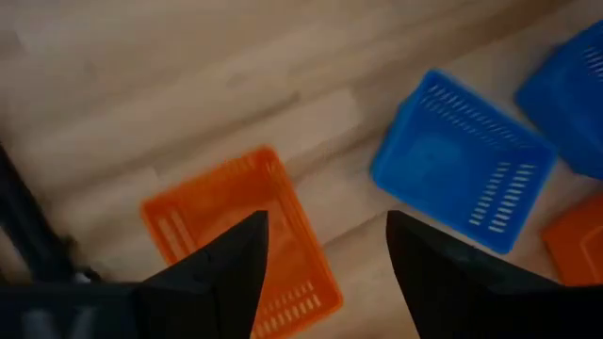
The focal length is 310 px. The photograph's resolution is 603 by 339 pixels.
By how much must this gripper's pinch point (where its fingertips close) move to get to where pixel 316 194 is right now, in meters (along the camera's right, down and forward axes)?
(0.002, 0.002, 0.184)

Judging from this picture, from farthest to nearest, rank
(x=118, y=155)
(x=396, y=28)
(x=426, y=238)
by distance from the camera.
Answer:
(x=396, y=28)
(x=118, y=155)
(x=426, y=238)

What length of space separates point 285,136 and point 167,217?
0.124 m

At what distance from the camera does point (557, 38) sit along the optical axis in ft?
1.093

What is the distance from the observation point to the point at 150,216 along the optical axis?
0.719 feet

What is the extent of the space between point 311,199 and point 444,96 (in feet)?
0.502

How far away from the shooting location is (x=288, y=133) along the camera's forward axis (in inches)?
11.17

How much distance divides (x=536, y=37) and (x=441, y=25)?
0.117 metres

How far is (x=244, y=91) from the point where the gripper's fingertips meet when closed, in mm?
198

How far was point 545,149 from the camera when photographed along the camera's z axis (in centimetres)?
27.8

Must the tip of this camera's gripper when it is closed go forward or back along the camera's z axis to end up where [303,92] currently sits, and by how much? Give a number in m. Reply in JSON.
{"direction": "forward", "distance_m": 0.173}

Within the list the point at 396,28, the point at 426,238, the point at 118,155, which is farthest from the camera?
the point at 396,28

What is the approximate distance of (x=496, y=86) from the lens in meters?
0.323

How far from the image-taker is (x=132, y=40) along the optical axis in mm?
254

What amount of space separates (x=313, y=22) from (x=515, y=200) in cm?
25.6

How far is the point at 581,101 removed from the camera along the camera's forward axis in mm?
340

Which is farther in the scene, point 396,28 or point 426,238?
point 396,28

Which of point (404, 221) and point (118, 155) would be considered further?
point (118, 155)

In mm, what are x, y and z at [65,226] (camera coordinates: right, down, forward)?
(-203, 46, 257)

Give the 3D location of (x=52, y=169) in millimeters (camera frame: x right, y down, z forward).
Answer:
(-210, -3, 252)

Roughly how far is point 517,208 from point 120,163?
36.3cm

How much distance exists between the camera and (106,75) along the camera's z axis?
0.830ft

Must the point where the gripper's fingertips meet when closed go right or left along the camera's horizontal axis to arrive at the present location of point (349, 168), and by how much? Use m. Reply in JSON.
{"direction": "right", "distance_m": 0.034}

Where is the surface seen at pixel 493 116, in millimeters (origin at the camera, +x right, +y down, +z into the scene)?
(171, -51, 273)

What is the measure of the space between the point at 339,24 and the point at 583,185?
341mm

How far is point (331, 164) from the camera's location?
29.4 cm
